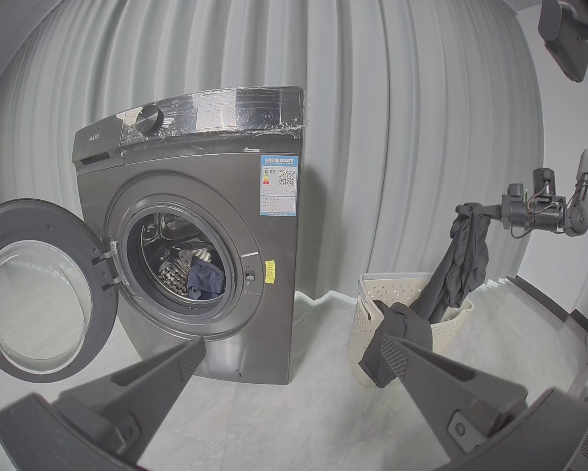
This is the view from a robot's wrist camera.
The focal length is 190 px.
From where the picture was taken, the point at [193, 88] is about 672mm away.
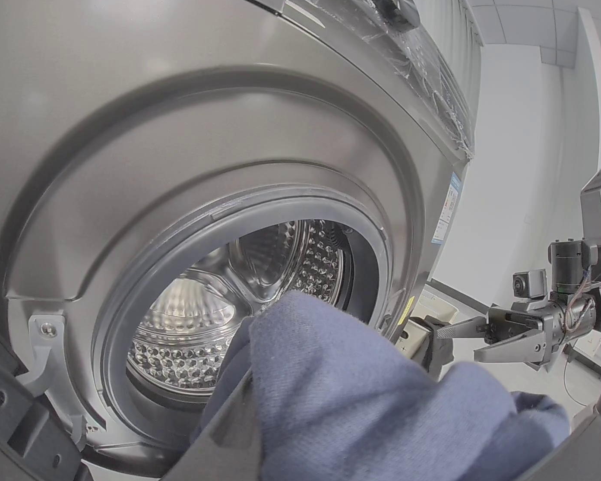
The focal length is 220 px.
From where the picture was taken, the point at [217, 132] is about 109mm away.
